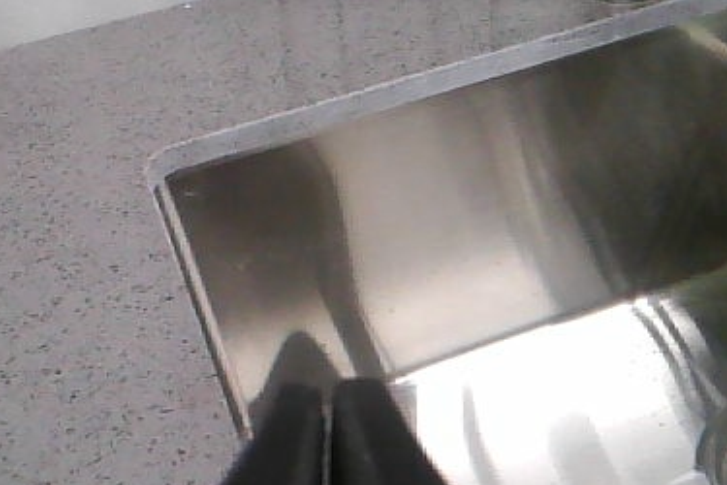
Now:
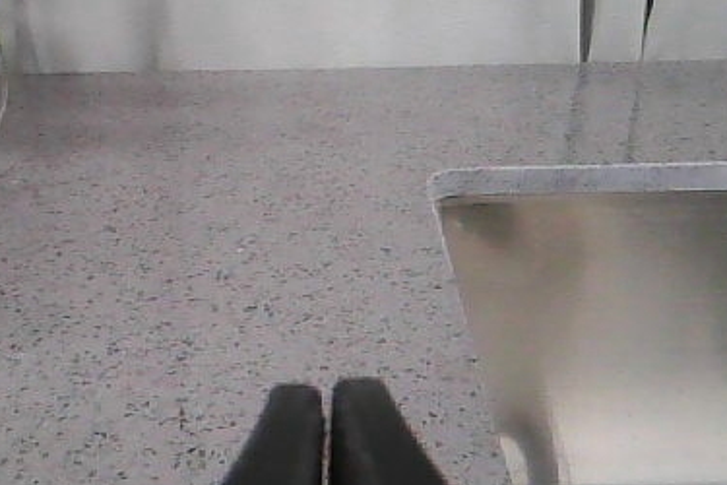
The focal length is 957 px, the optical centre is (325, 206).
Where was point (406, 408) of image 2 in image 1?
[155, 451]
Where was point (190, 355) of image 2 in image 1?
out of view
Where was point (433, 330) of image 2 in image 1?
[171, 351]
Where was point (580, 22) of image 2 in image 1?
out of view
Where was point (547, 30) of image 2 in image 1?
out of view
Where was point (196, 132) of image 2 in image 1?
out of view
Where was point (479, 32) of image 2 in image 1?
out of view
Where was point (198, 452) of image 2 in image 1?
out of view
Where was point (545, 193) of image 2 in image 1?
[262, 145]
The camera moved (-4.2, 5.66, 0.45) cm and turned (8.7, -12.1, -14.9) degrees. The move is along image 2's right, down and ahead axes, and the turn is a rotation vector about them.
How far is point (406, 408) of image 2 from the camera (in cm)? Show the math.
Same point in image 1: (155, 451)
Lens distortion: small
Without the rotation = (155, 451) rotated by (-8.7, 12.1, 14.9) degrees = (276, 577)
Disparity in y = 577 − 408 = 169 px
Pixels from centre = 577 − 206 = 371 px
Depth = (focal length × move down − pixels from centre × move ahead) ÷ disparity = (957 × 5.66 − 371 × 0.45) ÷ 169 = (5416.62 − 166.95) ÷ 169 = 5249.67 ÷ 169 = 31.1 cm
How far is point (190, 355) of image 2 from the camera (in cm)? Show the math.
Same point in image 1: out of view, so can't triangulate
Depth ≈ 34.0 cm
